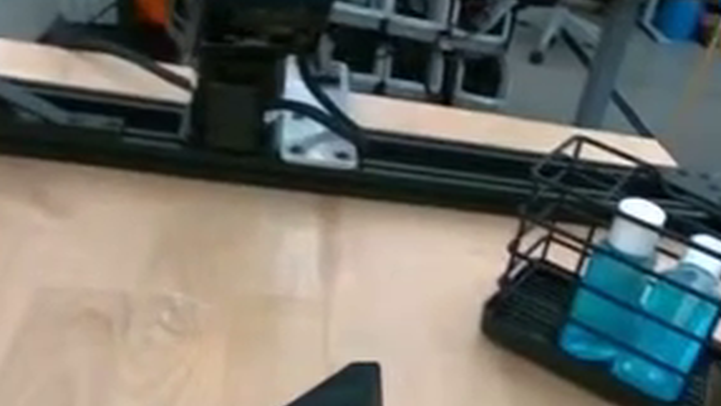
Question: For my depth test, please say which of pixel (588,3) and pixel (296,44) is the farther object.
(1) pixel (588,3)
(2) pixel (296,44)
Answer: (1)

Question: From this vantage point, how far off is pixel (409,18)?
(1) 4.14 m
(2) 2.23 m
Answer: (2)

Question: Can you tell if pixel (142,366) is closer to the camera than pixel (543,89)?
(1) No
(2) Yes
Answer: (2)

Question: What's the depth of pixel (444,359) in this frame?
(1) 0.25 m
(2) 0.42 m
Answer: (2)

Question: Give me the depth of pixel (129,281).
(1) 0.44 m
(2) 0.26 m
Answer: (1)

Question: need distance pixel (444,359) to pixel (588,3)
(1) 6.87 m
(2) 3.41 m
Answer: (2)

